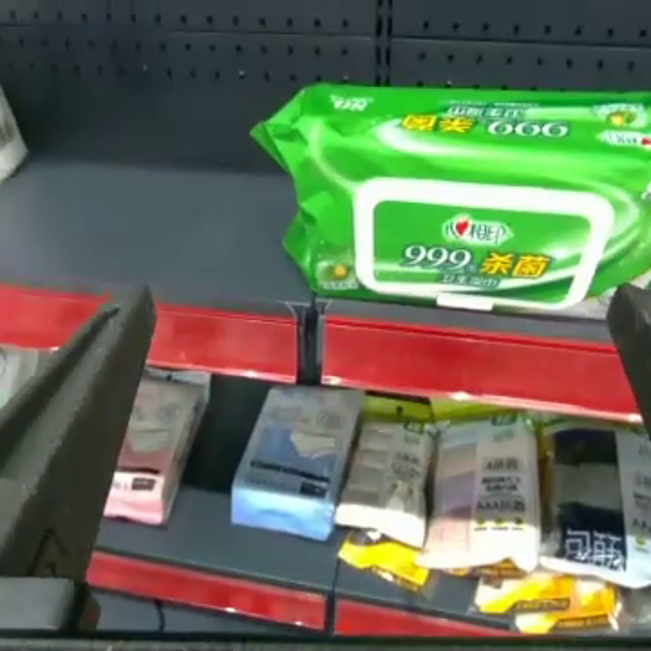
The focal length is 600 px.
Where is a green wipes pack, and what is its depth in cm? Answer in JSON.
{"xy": [498, 199], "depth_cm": 23.9}
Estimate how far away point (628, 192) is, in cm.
23.2
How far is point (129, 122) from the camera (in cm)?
51.0
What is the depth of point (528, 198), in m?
0.236
